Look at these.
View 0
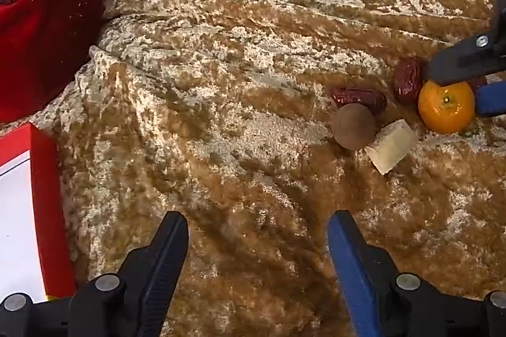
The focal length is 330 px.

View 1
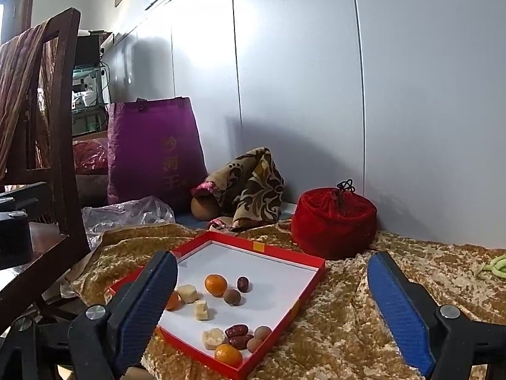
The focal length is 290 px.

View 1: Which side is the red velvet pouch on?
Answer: right
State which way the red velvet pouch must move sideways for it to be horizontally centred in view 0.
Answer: right
